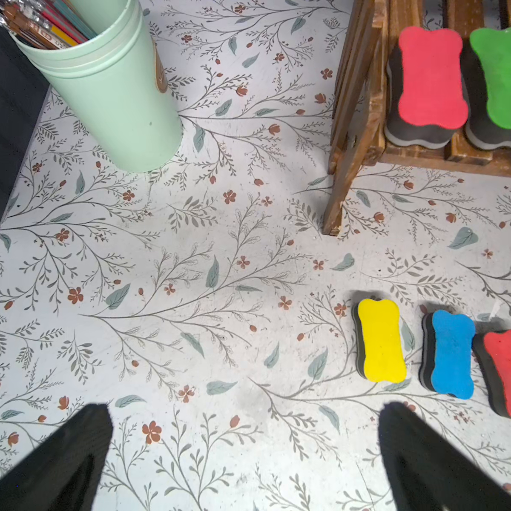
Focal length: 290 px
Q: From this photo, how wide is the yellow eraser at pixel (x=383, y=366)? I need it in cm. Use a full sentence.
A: From the image, the width of the yellow eraser at pixel (x=383, y=366) is estimated at 3.5 centimeters.
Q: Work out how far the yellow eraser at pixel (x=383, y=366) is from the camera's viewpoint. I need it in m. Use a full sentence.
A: Along the camera's viewing axis, the yellow eraser at pixel (x=383, y=366) is 0.263 meters out.
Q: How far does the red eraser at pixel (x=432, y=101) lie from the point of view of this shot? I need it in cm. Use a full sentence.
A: The red eraser at pixel (x=432, y=101) has a depth from the camera of 16.2 centimeters.
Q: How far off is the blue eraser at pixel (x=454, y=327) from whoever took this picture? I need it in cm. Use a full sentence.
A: From the lens, the blue eraser at pixel (x=454, y=327) is about 26.8 centimeters away.
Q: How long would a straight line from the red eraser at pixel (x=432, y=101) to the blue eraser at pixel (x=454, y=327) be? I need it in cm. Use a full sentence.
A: The blue eraser at pixel (x=454, y=327) lies at a distance from the red eraser at pixel (x=432, y=101) of about 20.2 centimeters.
